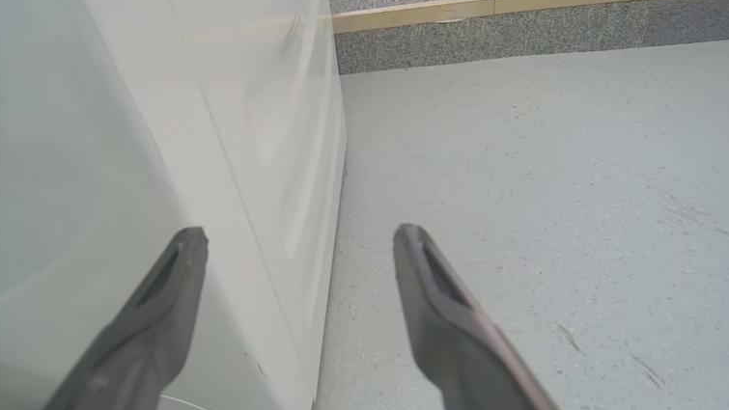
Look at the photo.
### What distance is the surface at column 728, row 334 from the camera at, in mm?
approximately 454 millimeters

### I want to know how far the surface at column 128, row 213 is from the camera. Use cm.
approximately 17.5 centimeters

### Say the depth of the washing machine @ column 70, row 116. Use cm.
approximately 14.1 centimeters

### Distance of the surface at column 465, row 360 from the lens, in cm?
approximately 8.0 centimeters

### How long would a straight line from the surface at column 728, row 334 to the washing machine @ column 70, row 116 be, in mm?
approximately 530 millimeters

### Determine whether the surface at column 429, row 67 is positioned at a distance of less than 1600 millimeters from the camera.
yes

